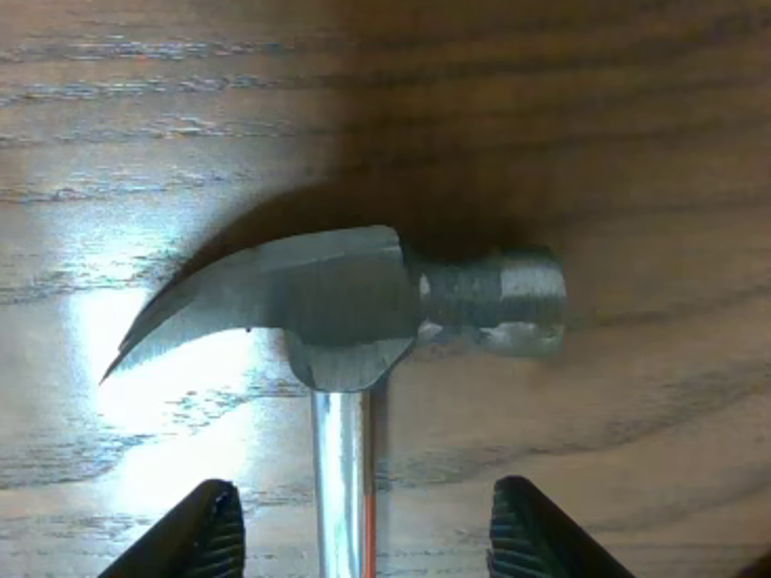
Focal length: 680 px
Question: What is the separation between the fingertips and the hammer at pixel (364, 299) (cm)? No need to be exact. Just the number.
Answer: 3

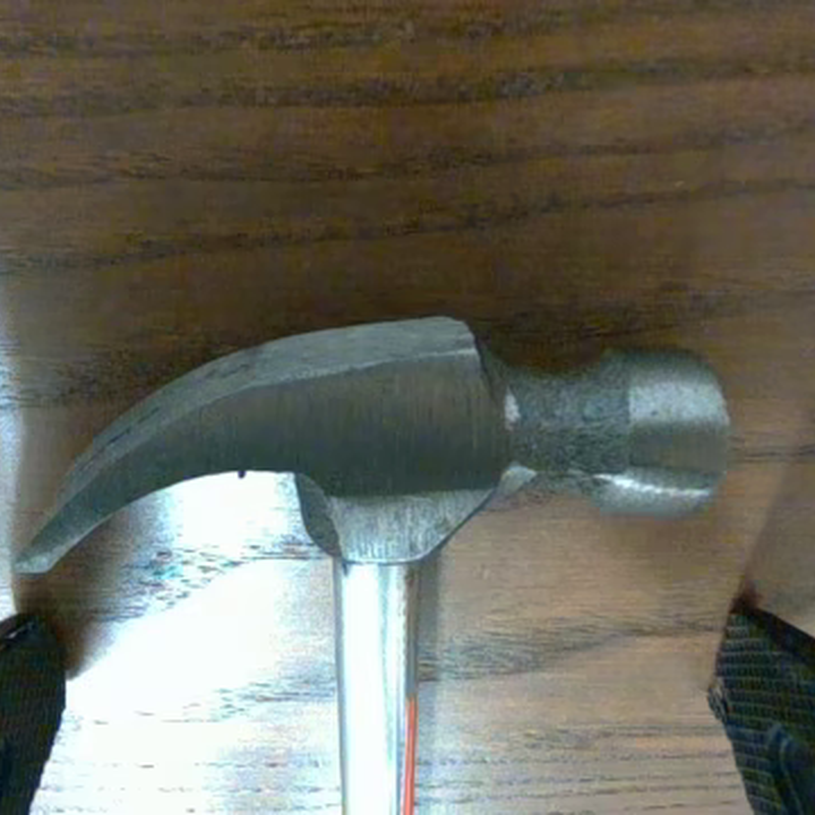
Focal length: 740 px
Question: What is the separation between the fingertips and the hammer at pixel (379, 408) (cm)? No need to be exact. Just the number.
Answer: 5

